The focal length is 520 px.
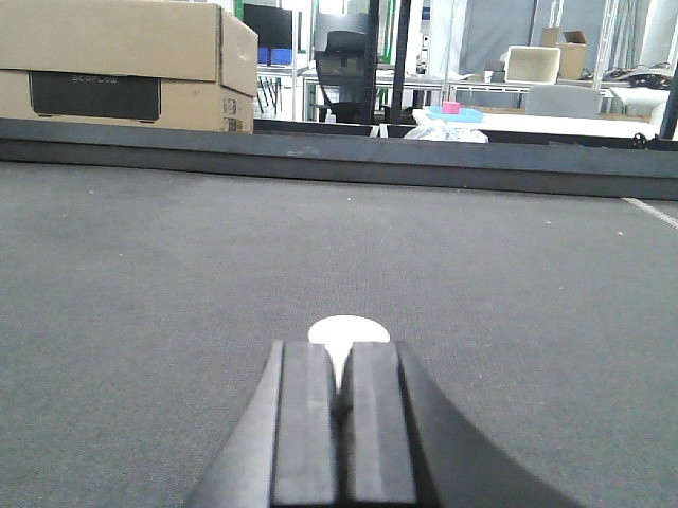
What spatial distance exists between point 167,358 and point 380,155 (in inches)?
23.82

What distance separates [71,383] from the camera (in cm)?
36.3

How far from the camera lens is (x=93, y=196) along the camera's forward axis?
79.5 centimetres

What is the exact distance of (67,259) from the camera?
1.876 ft

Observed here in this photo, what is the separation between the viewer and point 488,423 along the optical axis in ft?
1.131

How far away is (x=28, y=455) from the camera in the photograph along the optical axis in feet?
0.978

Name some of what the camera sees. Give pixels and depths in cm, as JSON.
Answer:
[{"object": "belt", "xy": [160, 275], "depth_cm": 53.9}]

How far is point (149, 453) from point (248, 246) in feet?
1.124

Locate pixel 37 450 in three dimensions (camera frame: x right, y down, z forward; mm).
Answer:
(-172, 122, 303)

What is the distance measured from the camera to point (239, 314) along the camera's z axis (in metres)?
0.468

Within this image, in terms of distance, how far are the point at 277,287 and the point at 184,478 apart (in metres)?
0.245

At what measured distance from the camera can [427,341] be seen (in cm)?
44.2

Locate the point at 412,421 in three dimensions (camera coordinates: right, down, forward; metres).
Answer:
(0.012, 0.030, 0.086)

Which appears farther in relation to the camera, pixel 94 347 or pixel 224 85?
pixel 224 85

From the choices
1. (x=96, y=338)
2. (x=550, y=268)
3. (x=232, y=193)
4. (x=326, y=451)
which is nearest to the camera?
(x=326, y=451)

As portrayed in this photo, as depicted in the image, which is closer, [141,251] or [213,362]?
[213,362]

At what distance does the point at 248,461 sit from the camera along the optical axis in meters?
0.079

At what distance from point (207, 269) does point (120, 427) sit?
249mm
